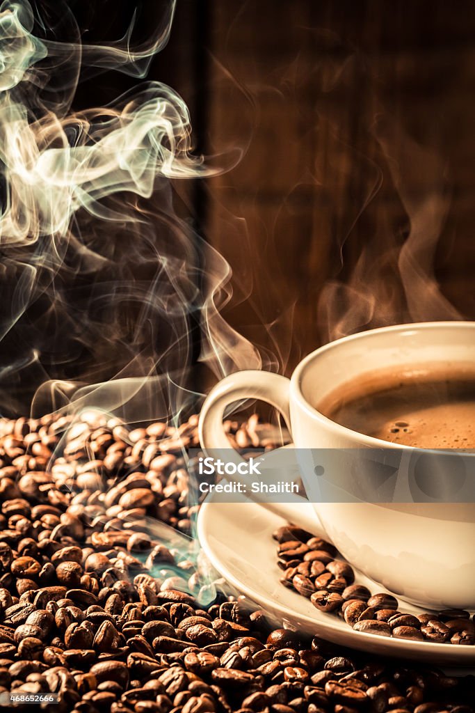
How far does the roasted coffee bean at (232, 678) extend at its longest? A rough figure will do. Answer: 1 centimetre
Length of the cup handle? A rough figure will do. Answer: 5 centimetres
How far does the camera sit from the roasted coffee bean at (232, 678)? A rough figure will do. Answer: 29 centimetres
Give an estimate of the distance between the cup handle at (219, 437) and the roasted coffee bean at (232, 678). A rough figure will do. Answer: 7 centimetres
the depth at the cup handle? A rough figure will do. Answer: 33 centimetres
